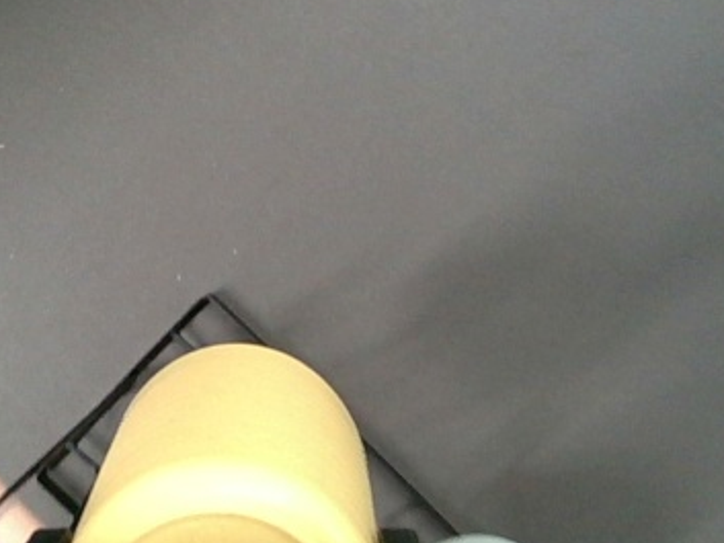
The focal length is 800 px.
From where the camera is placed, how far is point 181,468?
0.134 meters

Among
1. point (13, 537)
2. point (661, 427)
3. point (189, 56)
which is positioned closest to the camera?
point (13, 537)

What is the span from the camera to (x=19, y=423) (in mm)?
388

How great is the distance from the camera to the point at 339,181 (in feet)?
1.292

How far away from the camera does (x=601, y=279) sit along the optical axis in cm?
40.7

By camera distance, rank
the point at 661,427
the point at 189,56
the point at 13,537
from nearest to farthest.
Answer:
the point at 13,537 < the point at 189,56 < the point at 661,427

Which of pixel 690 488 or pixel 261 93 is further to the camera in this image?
pixel 690 488

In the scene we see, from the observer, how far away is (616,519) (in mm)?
414

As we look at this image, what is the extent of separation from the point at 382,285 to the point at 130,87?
15.9 cm

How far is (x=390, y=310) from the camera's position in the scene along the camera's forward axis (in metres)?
0.400

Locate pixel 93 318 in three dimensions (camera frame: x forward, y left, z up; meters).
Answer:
(0.388, 0.136, -0.024)

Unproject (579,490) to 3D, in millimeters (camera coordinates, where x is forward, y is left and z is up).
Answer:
(412, -108, -111)

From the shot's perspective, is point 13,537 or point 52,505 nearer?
point 13,537

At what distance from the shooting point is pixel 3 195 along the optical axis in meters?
0.381

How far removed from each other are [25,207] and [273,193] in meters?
0.125

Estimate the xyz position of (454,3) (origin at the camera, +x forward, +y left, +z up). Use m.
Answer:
(0.393, -0.043, 0.129)

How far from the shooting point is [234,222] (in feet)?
1.283

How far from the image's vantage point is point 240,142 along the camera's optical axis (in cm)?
38.9

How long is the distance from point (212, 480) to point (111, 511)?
0.061 ft

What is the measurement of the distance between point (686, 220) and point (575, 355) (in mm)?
84

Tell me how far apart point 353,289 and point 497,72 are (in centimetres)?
12.6

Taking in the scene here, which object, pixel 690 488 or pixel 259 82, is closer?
pixel 259 82

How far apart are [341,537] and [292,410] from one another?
0.034 metres
